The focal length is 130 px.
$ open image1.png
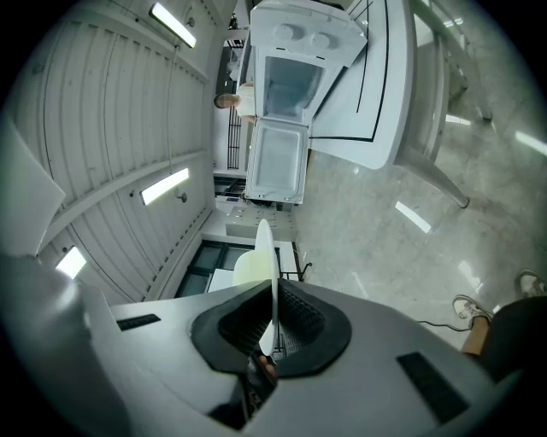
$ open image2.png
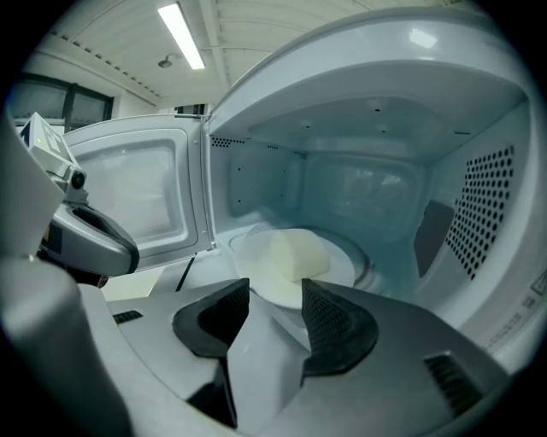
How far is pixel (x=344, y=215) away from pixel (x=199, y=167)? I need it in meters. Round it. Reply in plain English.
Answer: 0.3 m
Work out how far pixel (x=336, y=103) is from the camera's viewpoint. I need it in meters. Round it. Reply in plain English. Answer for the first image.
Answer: About 0.3 m.
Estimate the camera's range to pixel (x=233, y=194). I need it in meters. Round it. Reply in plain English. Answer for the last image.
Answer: It's roughly 0.2 m from the lens.
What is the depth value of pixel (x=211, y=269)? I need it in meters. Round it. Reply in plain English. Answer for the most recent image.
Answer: 0.2 m or so.
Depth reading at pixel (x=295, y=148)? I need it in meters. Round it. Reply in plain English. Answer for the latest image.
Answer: Estimated at 0.3 m.
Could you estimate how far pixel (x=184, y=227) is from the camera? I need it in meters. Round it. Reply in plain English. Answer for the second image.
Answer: Estimated at 0.2 m.
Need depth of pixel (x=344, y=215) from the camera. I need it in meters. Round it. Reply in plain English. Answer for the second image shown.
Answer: Close to 0.3 m.
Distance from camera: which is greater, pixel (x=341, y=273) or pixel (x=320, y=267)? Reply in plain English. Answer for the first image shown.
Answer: Pixel (x=320, y=267) is the farther one.
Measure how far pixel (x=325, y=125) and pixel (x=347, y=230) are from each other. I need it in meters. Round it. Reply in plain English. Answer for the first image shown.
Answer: Looks like 1.3 m.
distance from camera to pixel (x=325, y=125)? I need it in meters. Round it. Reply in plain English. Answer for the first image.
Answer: 0.4 m from the camera.
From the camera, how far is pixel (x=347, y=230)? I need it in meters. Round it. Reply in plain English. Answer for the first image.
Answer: That's 1.4 m.
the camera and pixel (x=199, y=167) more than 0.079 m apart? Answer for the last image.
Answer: Yes.
